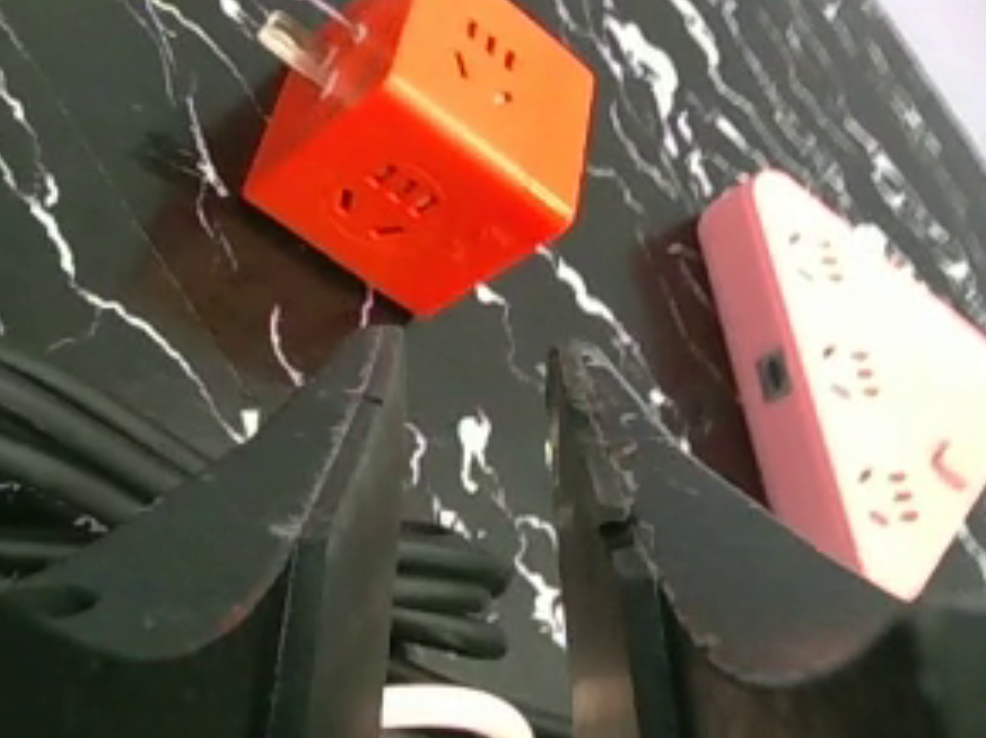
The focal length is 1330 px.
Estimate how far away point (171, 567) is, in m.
0.083
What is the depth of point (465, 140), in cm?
30.1
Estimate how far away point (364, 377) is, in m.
0.131
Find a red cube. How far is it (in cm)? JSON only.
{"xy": [428, 130], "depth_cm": 29.8}
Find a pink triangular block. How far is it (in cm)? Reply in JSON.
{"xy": [865, 384], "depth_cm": 43.1}
